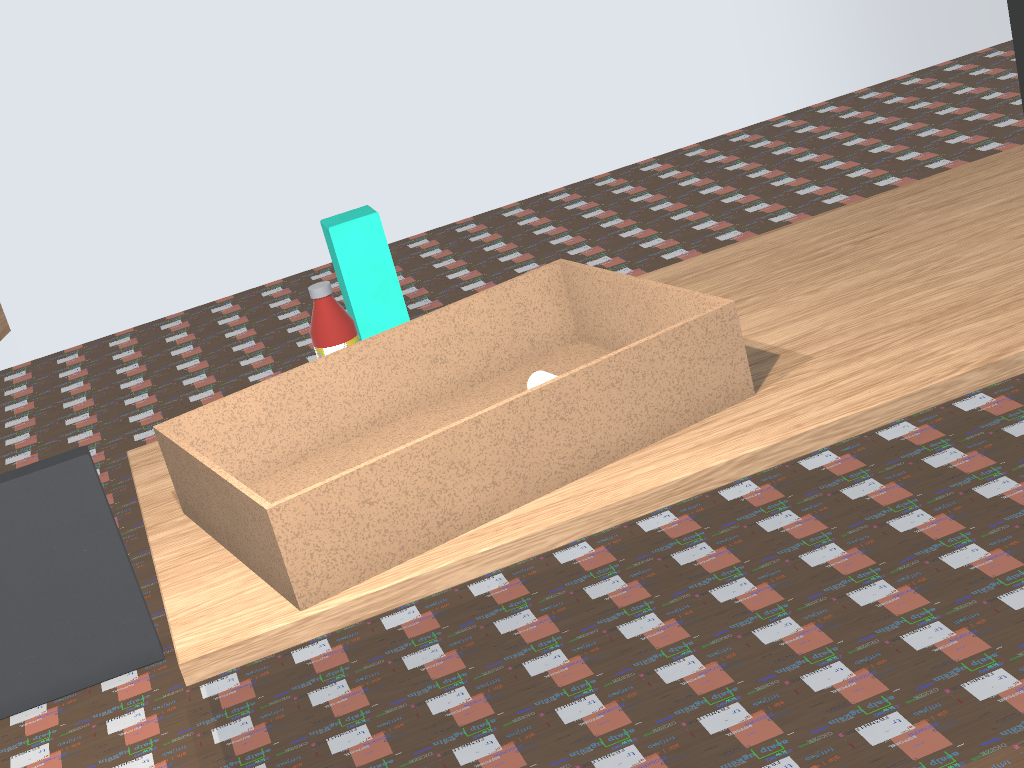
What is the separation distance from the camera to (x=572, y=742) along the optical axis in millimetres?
2888

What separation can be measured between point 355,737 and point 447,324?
3.970 feet

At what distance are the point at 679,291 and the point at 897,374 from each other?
10.91 inches

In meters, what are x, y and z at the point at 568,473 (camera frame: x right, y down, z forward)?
(0.063, 0.100, 1.825)

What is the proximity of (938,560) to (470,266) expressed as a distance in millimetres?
3053

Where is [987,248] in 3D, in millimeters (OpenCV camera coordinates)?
(639, -182, 2201)

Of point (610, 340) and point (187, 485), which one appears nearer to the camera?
point (187, 485)

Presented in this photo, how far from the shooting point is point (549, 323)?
223.5 cm

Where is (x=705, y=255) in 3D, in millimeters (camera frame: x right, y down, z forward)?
(294, -195, 2490)

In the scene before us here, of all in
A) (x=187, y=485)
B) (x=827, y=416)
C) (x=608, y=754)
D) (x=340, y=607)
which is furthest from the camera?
(x=608, y=754)

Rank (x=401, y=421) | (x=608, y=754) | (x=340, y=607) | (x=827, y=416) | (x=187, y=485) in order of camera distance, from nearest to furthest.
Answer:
(x=340, y=607) < (x=827, y=416) < (x=187, y=485) < (x=401, y=421) < (x=608, y=754)

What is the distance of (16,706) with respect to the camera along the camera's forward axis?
138.78 inches

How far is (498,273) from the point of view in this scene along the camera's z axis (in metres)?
5.77

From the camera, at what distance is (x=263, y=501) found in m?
1.68

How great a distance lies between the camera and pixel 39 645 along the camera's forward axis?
350.4cm

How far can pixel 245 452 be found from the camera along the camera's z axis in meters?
2.06

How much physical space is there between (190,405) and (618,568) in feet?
7.25

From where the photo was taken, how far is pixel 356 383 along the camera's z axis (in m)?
2.11

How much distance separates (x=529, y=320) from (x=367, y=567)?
0.59 meters

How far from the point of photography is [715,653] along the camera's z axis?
119.84 inches

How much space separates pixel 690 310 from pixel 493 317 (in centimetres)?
32.7

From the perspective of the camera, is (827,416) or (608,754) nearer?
(827,416)

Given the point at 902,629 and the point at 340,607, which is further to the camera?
the point at 902,629
